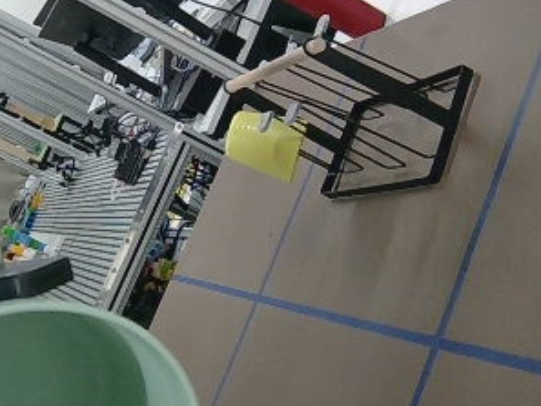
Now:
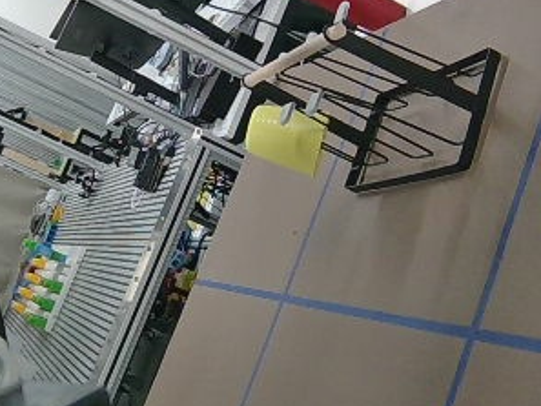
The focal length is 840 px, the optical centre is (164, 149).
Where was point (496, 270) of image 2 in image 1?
[461, 282]
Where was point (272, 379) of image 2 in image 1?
[244, 377]
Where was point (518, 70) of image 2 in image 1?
[489, 87]
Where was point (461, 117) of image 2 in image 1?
[433, 131]
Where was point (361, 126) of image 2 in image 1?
[337, 134]
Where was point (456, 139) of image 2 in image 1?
[428, 152]
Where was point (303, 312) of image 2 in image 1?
[276, 312]
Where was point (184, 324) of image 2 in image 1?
[160, 319]
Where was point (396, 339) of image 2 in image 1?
[364, 344]
